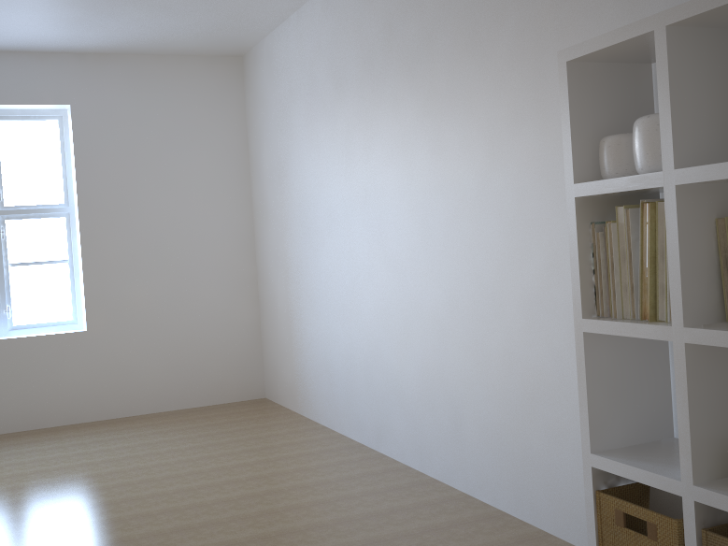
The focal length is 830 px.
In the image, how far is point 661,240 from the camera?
91.1 inches

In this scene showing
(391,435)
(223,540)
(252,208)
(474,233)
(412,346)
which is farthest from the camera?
(252,208)

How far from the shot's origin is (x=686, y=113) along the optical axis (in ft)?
7.17

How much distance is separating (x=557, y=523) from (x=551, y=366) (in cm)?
63

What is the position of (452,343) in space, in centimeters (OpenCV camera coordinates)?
(42, 33, 396)

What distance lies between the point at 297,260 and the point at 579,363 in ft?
11.4

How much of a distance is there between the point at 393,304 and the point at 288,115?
1.94 meters

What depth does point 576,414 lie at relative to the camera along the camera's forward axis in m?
3.17

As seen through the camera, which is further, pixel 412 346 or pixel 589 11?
pixel 412 346

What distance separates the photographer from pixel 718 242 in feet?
7.30

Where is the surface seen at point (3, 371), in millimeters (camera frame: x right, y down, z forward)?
(-2634, 720, 5942)

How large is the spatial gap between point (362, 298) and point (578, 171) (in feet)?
8.11

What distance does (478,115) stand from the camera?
3.61m

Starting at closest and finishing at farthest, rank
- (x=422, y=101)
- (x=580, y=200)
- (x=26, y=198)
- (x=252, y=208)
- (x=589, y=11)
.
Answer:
(x=580, y=200) < (x=589, y=11) < (x=422, y=101) < (x=26, y=198) < (x=252, y=208)

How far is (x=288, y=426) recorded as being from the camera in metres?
5.63

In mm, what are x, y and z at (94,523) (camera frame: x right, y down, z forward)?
(-1251, 1162, 3811)

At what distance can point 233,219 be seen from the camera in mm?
6652

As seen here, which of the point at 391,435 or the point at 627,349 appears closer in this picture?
the point at 627,349

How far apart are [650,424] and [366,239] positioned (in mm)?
2370

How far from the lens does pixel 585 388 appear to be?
256cm

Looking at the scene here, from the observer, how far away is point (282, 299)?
20.3ft

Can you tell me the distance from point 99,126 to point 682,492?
5178 millimetres
